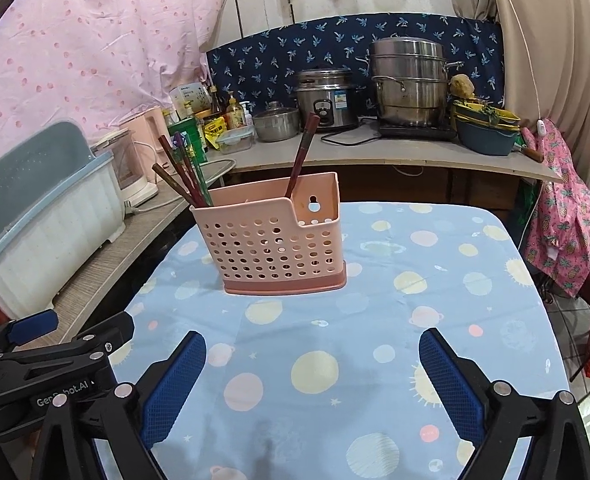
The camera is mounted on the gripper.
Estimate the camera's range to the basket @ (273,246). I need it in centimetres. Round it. 33 cm.
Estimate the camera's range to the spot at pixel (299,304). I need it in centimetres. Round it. 35 cm.
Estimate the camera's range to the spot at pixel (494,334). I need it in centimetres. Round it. 23 cm.
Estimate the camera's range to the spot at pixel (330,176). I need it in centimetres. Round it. 33 cm.
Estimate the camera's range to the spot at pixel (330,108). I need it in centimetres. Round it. 90 cm.
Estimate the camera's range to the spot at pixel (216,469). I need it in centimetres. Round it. 18 cm.
